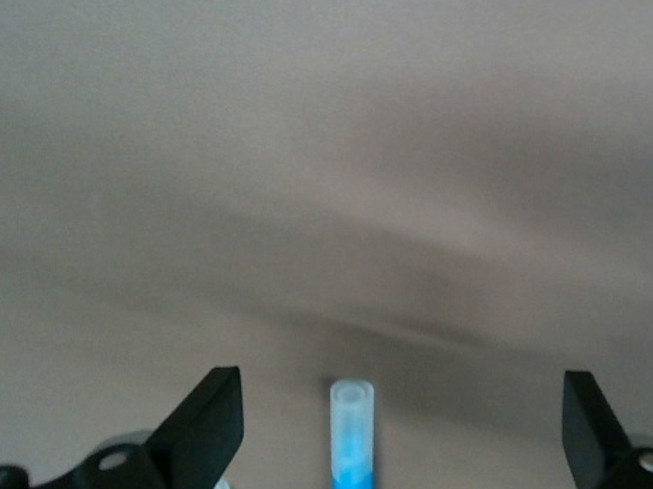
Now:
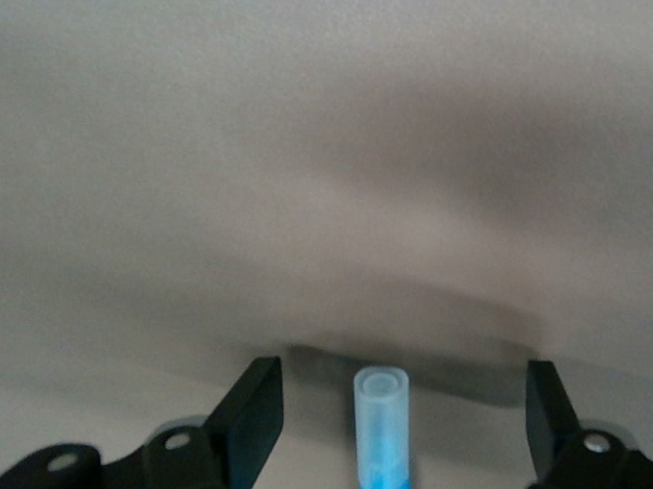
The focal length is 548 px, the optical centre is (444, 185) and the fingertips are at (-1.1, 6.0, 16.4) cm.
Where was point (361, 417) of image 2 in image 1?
[335, 419]
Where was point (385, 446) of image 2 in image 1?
[353, 443]
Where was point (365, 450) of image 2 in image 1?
[337, 445]
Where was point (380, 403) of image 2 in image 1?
[350, 409]
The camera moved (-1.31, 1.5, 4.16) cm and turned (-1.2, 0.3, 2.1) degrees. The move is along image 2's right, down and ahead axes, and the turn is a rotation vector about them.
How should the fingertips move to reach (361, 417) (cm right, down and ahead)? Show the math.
In image 1: (335, 419)
Lens distortion: small
Without the rotation = (335, 419) rotated by (1.2, -0.3, -2.1) degrees = (341, 410)
Shift in x = 341 - 361 = -20 px
Pixels from centre = 341 - 444 = -103 px
Depth = (focal length * move right - pixels from centre * move ahead) / shift = (548 * (-1.31) - (-103) * 4.16) / (-20) = (-717.88 - (-428.48)) / (-20) = -289.4 / (-20) = 14.5 cm
Right of the camera = (x - centre x) * depth / focal length = (361 - 444) * 14.5 / 548 = -2.2 cm
Down from the camera = (y - centre y) * depth / focal length = (417 - 185) * 14.5 / 548 = 6.1 cm
Offset = (right, down, depth) - fingertips = (-2.2, 6.1, 14.5) - (-1.1, 6.0, 16.4) = (-1.1, 0.1, -1.9) cm
Would closing now pinch that exact spot? yes
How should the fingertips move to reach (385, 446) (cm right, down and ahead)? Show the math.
In image 1: (353, 443)
Lens distortion: small
Without the rotation = (353, 443) rotated by (1.2, -0.3, -2.1) degrees = (360, 432)
Shift in x = 360 - 385 = -25 px
Pixels from centre = 360 - 444 = -84 px
Depth = (focal length * move right - pixels from centre * move ahead) / shift = (548 * (-1.31) - (-84) * 4.16) / (-25) = (-717.88 - (-349.44)) / (-25) = -368.44 / (-25) = 14.7 cm
Right of the camera = (x - centre x) * depth / focal length = (385 - 444) * 14.7 / 548 = -1.6 cm
Down from the camera = (y - centre y) * depth / focal length = (446 - 185) * 14.7 / 548 = 7.0 cm
Offset = (right, down, depth) - fingertips = (-1.6, 7.0, 14.7) - (-1.1, 6.0, 16.4) = (-0.5, 1.0, -1.7) cm
Would closing now pinch that exact spot? yes
